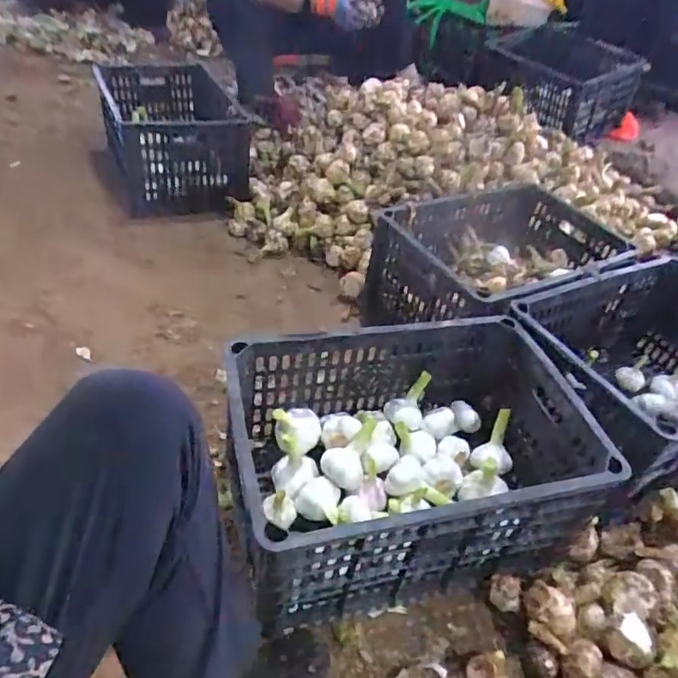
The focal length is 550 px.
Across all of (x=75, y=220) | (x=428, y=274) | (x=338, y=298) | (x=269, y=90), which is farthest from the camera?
(x=269, y=90)

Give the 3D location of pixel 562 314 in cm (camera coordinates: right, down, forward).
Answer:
(41.8, -4.6, 102.2)

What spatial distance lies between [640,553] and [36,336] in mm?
1030

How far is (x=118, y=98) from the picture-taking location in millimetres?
1375

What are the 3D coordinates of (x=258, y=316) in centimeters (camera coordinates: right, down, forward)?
(-16.6, -4.7, 112.6)

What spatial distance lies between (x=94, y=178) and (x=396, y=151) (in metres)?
0.825

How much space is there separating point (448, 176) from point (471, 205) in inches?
5.92

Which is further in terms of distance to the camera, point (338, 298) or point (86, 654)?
point (338, 298)

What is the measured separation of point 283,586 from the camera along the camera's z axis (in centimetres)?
58.0

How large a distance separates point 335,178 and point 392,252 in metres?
0.358

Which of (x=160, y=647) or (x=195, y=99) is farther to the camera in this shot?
(x=195, y=99)

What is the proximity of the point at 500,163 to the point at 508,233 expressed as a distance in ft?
0.664

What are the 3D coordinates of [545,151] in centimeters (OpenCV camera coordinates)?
(56.7, -51.5, 150.1)

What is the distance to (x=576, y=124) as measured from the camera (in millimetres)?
1973

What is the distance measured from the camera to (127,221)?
1.323 metres

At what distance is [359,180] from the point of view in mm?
1318

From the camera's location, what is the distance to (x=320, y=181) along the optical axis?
1290 mm

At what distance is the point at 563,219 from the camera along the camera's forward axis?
1255 millimetres

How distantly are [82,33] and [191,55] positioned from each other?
0.483 meters

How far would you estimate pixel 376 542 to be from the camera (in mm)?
584

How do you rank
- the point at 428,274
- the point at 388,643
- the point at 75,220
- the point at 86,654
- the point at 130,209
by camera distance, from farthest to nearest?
the point at 130,209
the point at 75,220
the point at 428,274
the point at 388,643
the point at 86,654

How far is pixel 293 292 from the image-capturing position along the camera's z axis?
3.846 feet

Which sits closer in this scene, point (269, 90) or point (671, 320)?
point (671, 320)
